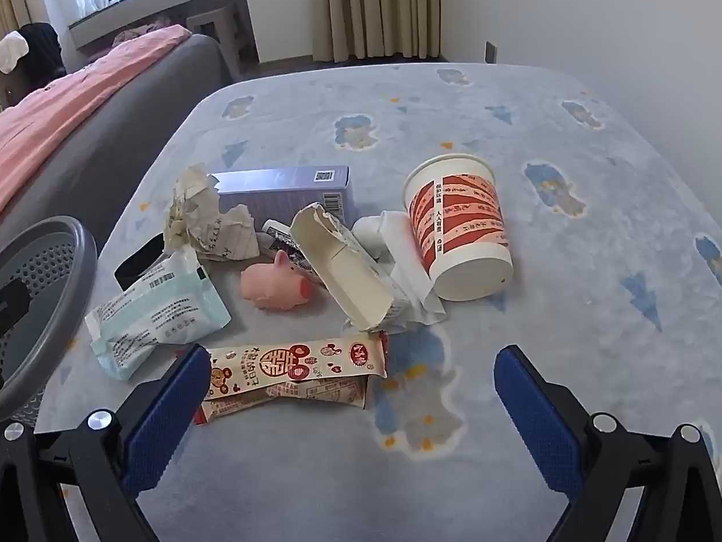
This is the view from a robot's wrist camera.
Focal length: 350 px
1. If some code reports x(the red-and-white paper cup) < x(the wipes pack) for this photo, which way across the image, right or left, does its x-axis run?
Left
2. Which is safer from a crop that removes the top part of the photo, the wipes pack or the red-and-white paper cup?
The wipes pack
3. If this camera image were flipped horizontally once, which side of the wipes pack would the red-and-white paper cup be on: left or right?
Left
